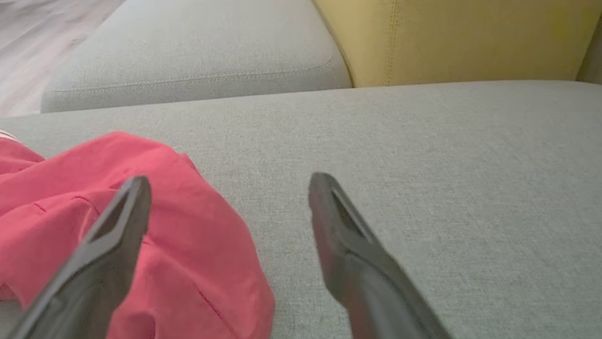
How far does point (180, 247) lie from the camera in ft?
0.673

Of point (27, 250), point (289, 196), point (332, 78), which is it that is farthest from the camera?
point (332, 78)

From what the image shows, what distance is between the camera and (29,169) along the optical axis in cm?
23.5

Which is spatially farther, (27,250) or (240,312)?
(240,312)

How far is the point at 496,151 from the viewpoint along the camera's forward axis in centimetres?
37.4

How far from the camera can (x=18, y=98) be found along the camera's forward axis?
1364mm

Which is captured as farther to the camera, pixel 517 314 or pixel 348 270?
pixel 517 314

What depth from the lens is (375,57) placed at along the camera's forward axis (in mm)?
635

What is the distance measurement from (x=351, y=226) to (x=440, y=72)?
0.575 m

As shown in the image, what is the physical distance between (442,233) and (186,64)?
1.680 ft

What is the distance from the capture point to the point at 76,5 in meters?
2.635

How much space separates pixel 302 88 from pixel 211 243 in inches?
19.15

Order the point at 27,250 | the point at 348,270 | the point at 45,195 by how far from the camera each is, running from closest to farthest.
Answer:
the point at 348,270, the point at 27,250, the point at 45,195

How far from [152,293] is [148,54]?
0.595m

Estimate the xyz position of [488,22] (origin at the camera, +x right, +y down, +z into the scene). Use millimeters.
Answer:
(249, -199, 575)

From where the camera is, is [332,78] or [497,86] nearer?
[497,86]

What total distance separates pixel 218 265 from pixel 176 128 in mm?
236

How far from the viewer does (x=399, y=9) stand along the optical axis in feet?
1.873

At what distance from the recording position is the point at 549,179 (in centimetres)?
34.3

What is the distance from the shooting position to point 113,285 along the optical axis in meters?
0.077

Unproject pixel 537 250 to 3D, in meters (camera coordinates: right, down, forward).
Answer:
(0.150, 0.052, 0.284)

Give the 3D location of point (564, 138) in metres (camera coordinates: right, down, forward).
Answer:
(0.231, -0.028, 0.393)

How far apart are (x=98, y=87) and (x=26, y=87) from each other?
1.167 metres
